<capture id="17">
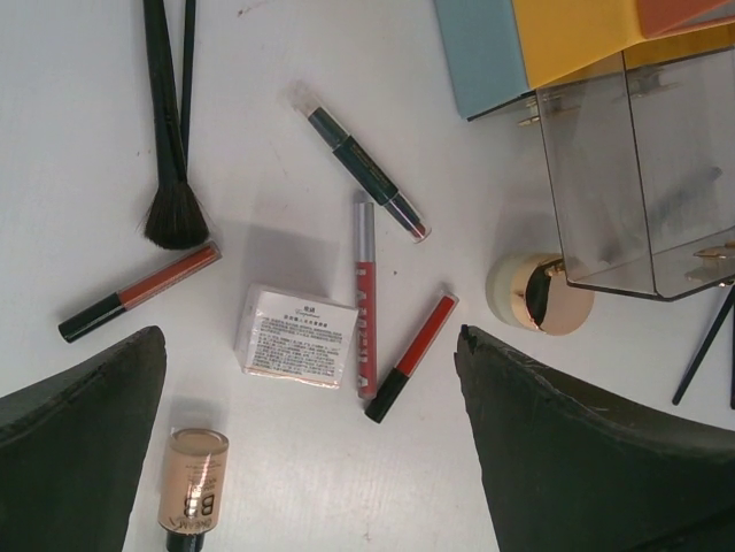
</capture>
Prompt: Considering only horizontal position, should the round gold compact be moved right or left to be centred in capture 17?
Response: Left

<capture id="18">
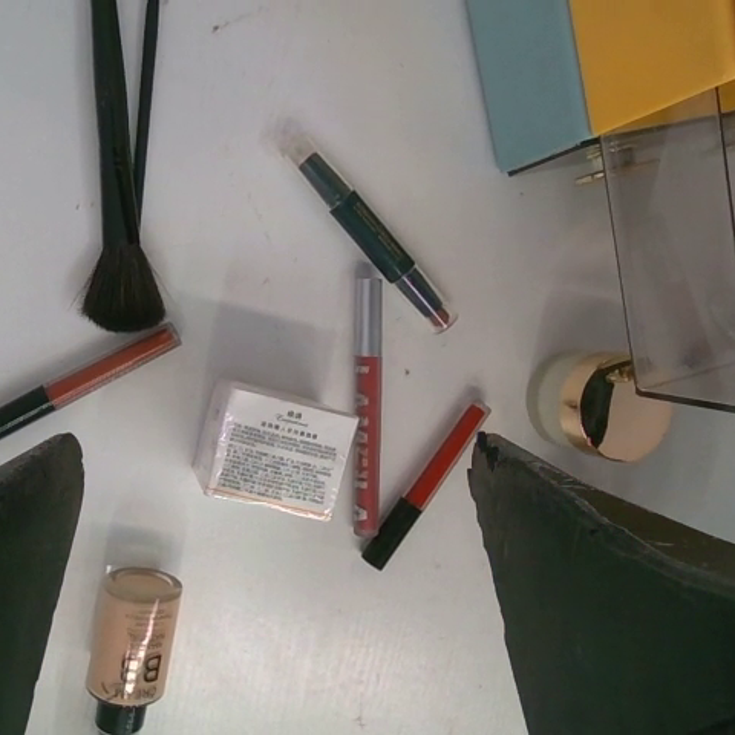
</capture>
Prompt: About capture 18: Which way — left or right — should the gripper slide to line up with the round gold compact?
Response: Right

